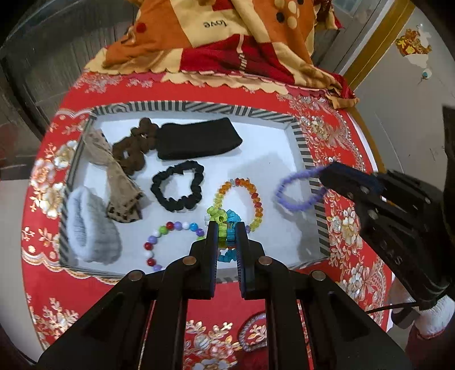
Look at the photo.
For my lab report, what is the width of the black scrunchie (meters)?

I'd estimate 0.060m.

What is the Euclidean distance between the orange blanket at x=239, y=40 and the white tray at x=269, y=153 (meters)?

It's about 0.312m.

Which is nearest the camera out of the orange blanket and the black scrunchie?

The black scrunchie is nearer the lens.

